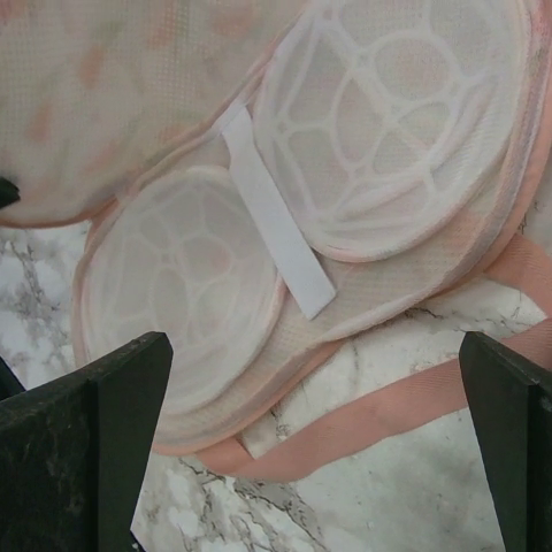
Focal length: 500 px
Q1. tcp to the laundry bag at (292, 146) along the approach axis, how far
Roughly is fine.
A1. About 0.14 m.

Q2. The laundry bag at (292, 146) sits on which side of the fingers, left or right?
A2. Left.

